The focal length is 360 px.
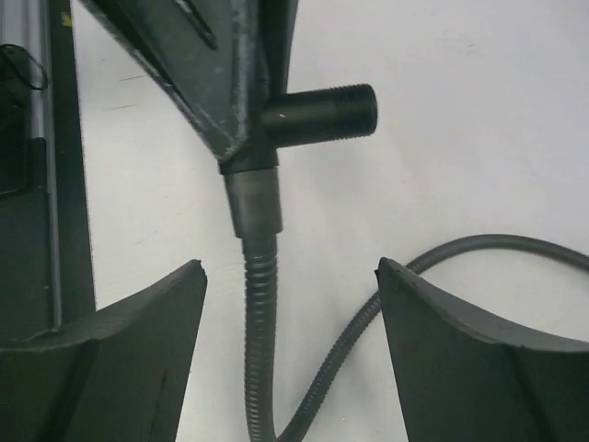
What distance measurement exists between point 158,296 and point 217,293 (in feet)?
0.695

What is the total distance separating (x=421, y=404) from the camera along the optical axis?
3.93 inches

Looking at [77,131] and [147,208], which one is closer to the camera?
[147,208]

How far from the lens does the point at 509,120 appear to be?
40.4 cm

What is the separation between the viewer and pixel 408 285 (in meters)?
0.111

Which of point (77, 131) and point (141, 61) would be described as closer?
point (141, 61)

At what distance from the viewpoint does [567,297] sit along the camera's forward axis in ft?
1.041

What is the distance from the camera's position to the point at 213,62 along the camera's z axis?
0.370 ft

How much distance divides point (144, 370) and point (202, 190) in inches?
10.87

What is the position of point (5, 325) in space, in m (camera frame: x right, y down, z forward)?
(-0.233, 0.080, 0.286)

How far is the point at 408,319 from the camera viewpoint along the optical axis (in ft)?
0.359

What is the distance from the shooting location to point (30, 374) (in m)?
0.052

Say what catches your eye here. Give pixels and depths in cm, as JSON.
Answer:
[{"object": "dark-grey ribbed hose", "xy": [260, 304], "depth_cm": 14.8}]

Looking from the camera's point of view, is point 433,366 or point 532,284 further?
point 532,284

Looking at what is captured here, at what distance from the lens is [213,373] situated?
0.281 metres

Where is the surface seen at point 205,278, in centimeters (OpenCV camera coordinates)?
(-3.9, 2.3, 15.6)

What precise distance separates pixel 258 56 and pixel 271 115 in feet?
0.066

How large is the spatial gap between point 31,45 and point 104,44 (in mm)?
81
